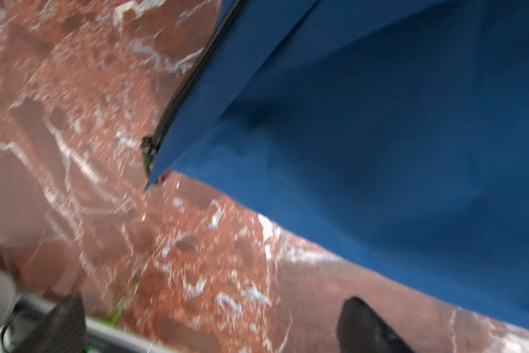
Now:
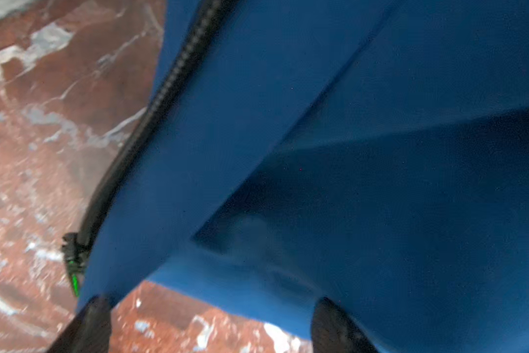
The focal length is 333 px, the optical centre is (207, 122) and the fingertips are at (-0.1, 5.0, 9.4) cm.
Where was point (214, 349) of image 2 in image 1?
[222, 228]
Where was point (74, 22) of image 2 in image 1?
out of view
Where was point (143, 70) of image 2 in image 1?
[205, 24]
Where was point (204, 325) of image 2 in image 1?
[218, 208]
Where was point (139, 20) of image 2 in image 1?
out of view
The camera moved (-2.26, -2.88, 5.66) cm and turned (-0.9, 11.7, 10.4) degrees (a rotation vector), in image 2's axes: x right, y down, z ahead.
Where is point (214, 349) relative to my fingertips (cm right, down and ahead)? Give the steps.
Match in image 1: (222, 228)
Lens distortion: small
With the camera's turn undone = (222, 228) rotated by (0.9, -11.7, -10.4) degrees = (173, 225)
Shift in y = 225 - 349 = -124 px
Pixels from centre = 225 - 122 = 103 px
Depth = (focal length · move down - pixels from centre · move ahead) / shift = (333 · (-2.88) - 103 · 5.66) / (-124) = (-959.04 - 582.98) / (-124) = -1542.02 / (-124) = 12.4 cm
Right of the camera ≈ 0.3 cm
Down from the camera ≈ 7.9 cm
Offset = (right, down, depth) - fingertips = (0.3, 7.9, 12.4) - (-0.1, 5.0, 9.4) = (0.4, 2.9, 3.0) cm
Is that point where the fingertips would close? no
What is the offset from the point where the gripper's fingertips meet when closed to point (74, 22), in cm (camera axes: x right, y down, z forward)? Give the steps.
Match in image 1: out of view, so can't triangulate
Depth by eye ≈ 10.3 cm
Right of the camera ≈ -4.1 cm
Down from the camera ≈ -2.9 cm
Offset = (right, down, depth) - fingertips = (-4.1, -2.9, 10.3) - (-0.1, 5.0, 9.4) = (-4.0, -7.9, 0.9) cm
Is that point where the fingertips would close? no
